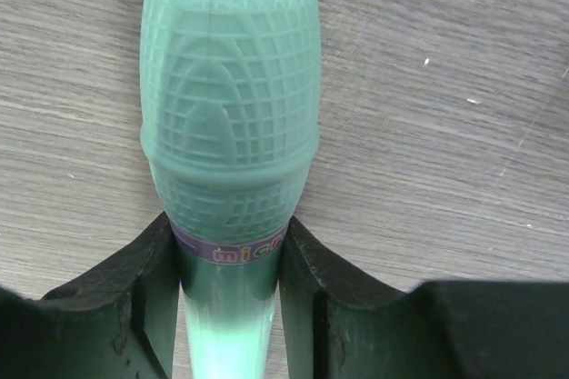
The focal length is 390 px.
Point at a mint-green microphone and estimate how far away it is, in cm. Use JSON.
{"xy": [231, 33], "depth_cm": 7.5}
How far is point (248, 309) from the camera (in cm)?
12.8
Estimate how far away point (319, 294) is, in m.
0.075
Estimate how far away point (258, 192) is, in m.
0.094
